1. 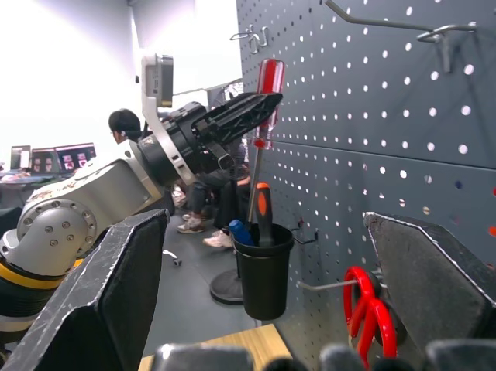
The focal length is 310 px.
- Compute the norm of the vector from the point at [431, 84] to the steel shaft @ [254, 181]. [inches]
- The straight-line distance between the point at [431, 84] and the steel shaft @ [254, 181] is 8.7 inches.
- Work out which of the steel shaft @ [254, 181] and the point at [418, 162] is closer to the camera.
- The steel shaft @ [254, 181] and the point at [418, 162] differ in depth, and the closer of them is the point at [418, 162].
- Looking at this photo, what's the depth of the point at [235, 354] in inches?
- From the lens, the point at [235, 354] is about 2.0 inches away.
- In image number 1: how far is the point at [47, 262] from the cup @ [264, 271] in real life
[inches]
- A straight line from the cup @ [264, 271] to the point at [47, 262] would be 9.6 inches long.
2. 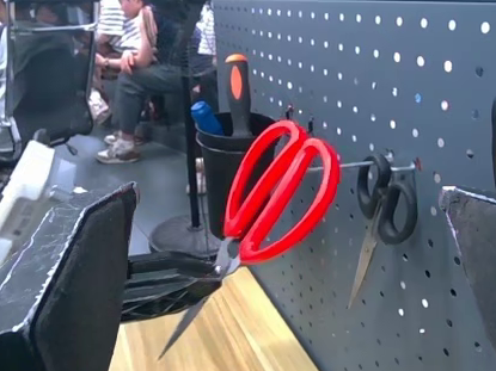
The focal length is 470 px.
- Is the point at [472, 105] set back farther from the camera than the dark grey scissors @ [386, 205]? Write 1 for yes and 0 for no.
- 0
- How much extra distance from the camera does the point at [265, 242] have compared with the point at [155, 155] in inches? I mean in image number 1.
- With the point at [155, 155] set to zero depth, the point at [265, 242] sits at 5.6 inches.
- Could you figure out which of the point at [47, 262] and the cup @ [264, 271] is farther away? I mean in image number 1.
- Between the point at [47, 262] and the cup @ [264, 271], the object deeper in the scene is the cup @ [264, 271].
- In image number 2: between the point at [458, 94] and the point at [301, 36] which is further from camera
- In terms of distance to the camera, between the point at [458, 94] and the point at [301, 36] the larger belongs to the point at [301, 36].
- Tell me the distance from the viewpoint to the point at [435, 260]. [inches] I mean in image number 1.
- The depth at the point at [435, 260] is 2.8 inches.
